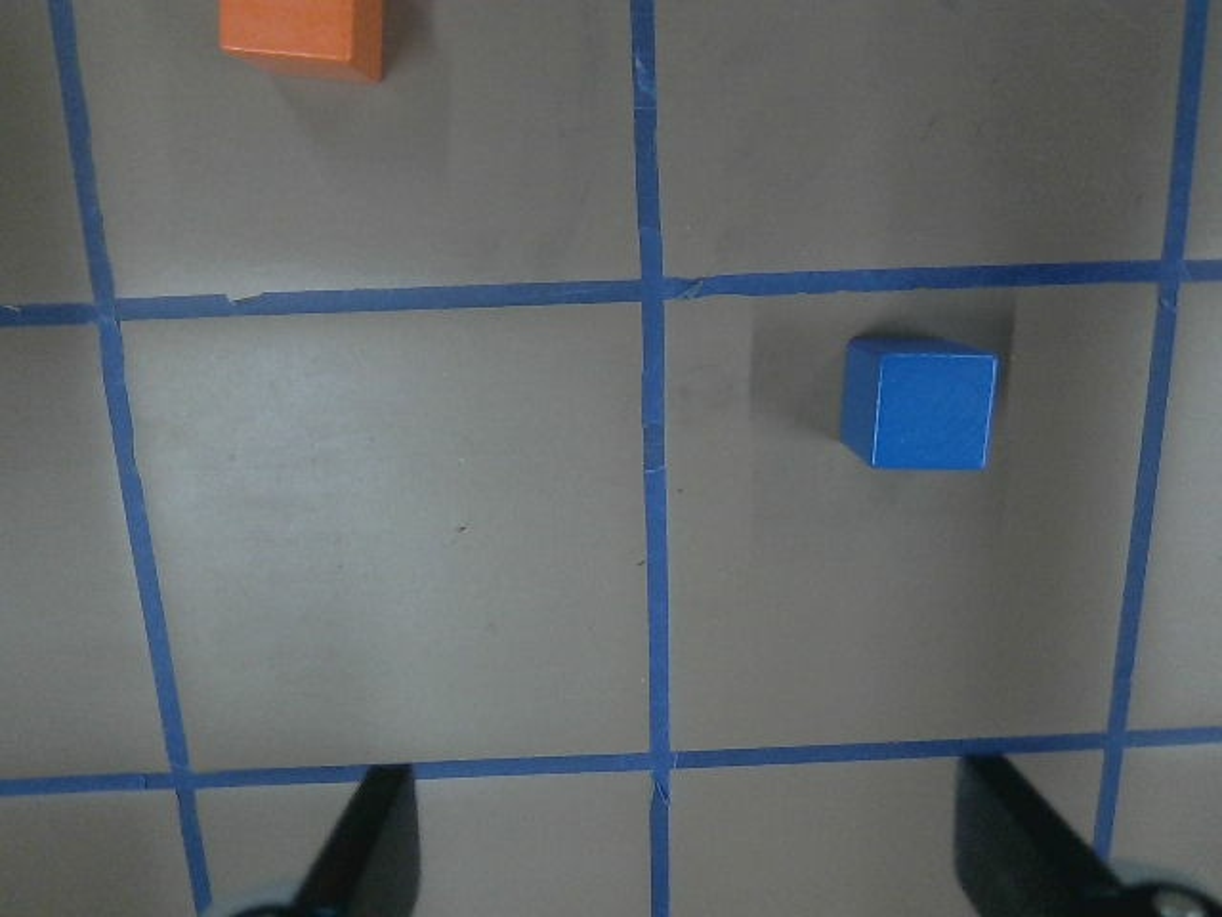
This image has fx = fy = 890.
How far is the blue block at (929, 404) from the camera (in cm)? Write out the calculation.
Actual span ~ 6.2 cm
Opposite edges: (845, 398), (991, 410)
Apparent span = sqrt((991 - 845)**2 + (410 - 398)**2) = 146 px
Distance = focal length * actual span / apparent span = 890 * 6.2 / 146 = 37.8 cm
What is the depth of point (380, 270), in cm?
39.5
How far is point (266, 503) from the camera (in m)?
0.419
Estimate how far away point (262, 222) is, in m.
0.389
